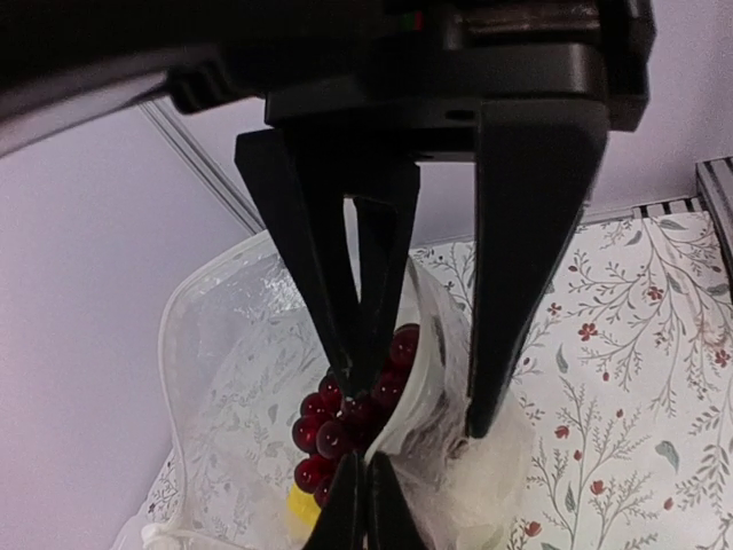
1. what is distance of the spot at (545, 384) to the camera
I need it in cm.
The camera is 30.5 cm from the spot at (545, 384).
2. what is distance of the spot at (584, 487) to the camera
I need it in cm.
The camera is 22.6 cm from the spot at (584, 487).
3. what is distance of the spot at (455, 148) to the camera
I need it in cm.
The camera is 11.1 cm from the spot at (455, 148).
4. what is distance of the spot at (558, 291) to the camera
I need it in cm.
The camera is 36.3 cm from the spot at (558, 291).
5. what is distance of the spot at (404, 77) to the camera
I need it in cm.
The camera is 6.5 cm from the spot at (404, 77).
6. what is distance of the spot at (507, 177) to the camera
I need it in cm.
The camera is 6.1 cm from the spot at (507, 177).
